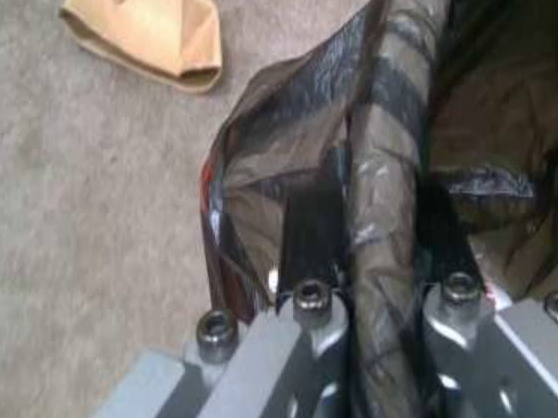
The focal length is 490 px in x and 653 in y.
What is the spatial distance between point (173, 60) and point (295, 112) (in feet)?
1.419

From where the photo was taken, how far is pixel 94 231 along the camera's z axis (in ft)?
1.727

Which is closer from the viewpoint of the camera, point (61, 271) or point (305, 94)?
point (305, 94)

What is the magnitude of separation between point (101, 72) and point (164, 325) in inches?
10.30

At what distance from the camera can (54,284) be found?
501 mm

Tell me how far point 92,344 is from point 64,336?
0.088 ft

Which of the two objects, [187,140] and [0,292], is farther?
[187,140]

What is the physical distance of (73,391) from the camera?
464 mm

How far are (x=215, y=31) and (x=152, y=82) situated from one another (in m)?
0.093

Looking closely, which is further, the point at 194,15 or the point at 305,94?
the point at 194,15

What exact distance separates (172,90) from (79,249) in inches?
7.07

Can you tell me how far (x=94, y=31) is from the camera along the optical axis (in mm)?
613

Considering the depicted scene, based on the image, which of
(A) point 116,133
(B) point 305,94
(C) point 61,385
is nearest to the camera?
(B) point 305,94

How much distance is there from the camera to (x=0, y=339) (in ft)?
1.568

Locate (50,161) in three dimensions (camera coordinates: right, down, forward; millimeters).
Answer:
(-245, -40, 556)

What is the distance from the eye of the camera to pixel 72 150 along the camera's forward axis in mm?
562

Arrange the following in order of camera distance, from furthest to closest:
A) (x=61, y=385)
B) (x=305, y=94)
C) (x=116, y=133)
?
(x=116, y=133), (x=61, y=385), (x=305, y=94)

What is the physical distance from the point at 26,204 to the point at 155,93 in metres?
0.166

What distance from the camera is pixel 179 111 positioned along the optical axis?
1.951 feet

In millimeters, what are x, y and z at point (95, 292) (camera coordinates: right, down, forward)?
(-176, 60, 501)

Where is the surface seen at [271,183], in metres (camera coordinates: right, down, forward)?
(-0.002, -0.007, 0.187)

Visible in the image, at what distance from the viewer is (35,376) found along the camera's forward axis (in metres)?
0.467

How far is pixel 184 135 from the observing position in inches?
22.90
